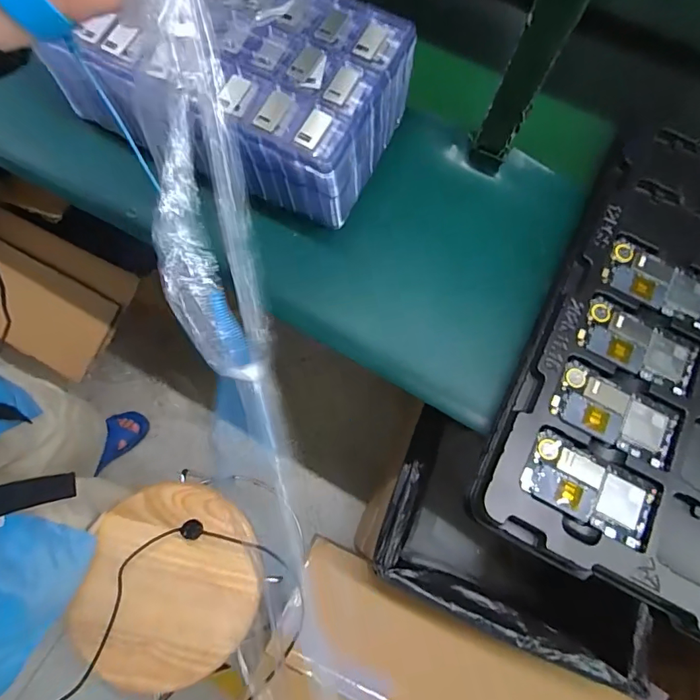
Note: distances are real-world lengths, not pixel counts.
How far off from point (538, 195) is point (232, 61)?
1.299ft

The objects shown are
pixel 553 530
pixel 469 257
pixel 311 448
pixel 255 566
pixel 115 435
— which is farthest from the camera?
pixel 311 448

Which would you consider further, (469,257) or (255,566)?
(255,566)

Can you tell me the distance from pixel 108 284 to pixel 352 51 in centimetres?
79.2

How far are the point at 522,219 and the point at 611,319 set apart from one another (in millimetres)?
173

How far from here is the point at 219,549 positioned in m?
0.73

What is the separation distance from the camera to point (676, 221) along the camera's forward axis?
1.800 feet

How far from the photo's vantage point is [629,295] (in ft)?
1.70

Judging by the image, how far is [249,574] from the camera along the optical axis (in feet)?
2.33

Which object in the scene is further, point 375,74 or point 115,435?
point 115,435

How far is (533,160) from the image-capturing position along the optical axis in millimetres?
599

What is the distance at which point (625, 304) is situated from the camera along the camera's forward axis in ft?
1.69

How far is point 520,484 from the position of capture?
1.485 feet

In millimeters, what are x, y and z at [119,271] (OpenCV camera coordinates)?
(-514, -176, 1036)

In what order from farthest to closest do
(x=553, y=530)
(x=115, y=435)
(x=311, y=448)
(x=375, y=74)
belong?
(x=311, y=448)
(x=115, y=435)
(x=375, y=74)
(x=553, y=530)

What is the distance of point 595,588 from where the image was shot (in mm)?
799

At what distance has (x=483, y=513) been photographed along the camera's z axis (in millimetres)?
448

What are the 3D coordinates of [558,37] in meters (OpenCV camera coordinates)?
(0.195, -0.291, 0.433)

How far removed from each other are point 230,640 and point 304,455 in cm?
68.1

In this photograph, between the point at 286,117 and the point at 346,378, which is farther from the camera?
the point at 346,378

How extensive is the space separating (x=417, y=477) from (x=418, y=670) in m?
0.39

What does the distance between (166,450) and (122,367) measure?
0.26 m

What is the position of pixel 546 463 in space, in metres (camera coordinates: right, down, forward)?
(0.196, 0.113, 0.462)
